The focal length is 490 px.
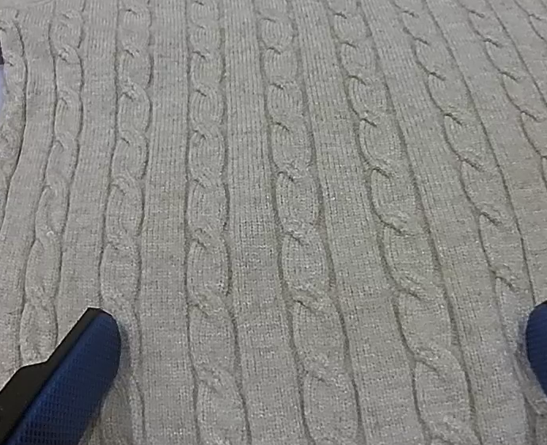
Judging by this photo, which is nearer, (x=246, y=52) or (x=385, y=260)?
(x=385, y=260)

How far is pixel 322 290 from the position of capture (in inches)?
4.67

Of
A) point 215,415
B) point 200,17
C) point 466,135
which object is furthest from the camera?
point 200,17

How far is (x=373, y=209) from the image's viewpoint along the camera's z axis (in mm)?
127

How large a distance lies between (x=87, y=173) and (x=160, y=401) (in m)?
0.071

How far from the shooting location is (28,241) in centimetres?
13.0

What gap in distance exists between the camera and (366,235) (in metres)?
0.124

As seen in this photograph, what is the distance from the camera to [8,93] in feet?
0.516

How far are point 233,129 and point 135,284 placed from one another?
0.054m

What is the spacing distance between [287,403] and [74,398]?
47mm

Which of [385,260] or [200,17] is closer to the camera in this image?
[385,260]

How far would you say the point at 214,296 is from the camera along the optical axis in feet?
0.395

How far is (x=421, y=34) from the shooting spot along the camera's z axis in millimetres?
159

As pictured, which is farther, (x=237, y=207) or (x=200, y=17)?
(x=200, y=17)

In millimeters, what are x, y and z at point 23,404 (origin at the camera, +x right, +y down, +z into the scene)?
(-47, 35, 78)

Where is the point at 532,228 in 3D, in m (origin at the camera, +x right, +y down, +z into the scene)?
(0.070, 0.003, 0.120)

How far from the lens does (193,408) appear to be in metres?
0.108

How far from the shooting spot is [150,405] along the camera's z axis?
0.109m

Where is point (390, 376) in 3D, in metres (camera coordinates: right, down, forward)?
(0.026, 0.036, 0.107)

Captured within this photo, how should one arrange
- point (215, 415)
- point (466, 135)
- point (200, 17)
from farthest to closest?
point (200, 17) → point (466, 135) → point (215, 415)

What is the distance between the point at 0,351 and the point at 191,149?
0.081m

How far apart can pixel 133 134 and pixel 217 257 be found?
0.051m

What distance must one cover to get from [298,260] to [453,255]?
0.040 metres
